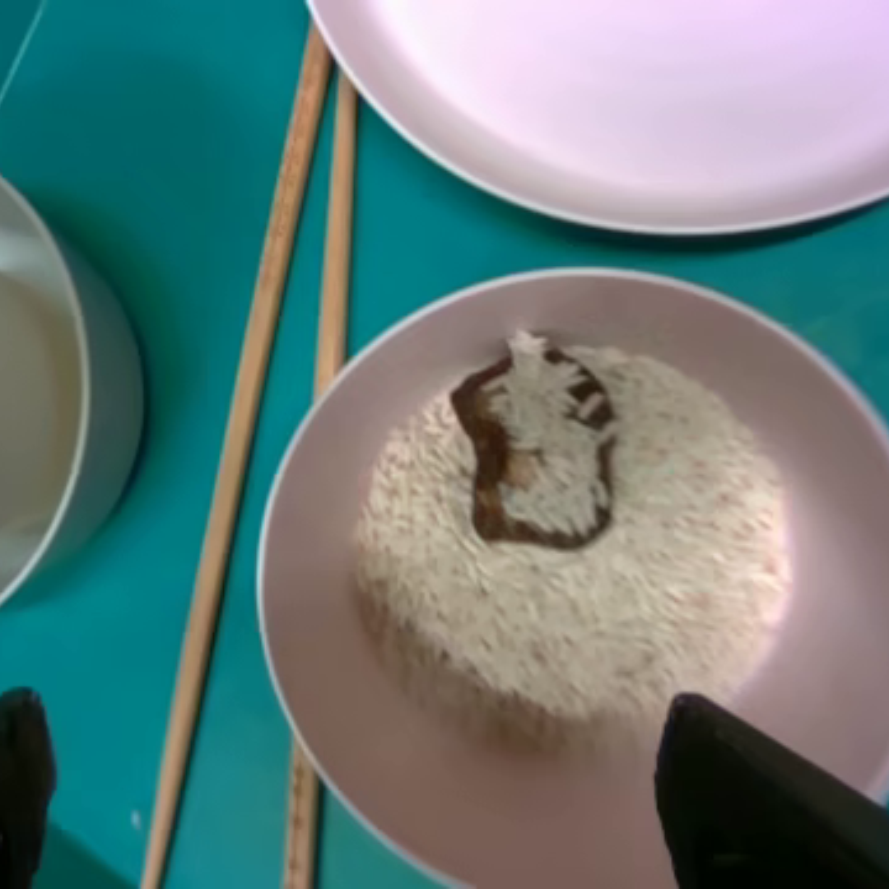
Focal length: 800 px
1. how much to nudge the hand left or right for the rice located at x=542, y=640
0.042 metres to the right, more or less.
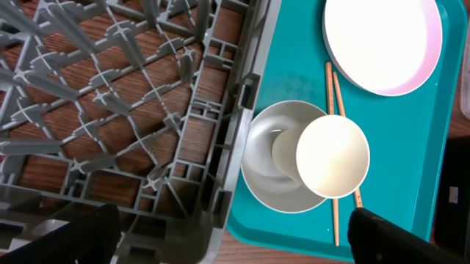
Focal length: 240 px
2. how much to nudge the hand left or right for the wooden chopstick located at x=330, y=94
0.125 metres to the right, more or less.
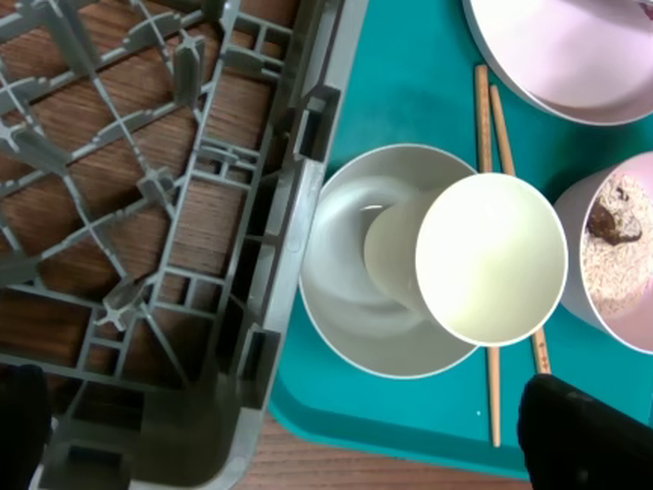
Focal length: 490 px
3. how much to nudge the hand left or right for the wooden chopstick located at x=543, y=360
0.166 metres to the right, more or less.
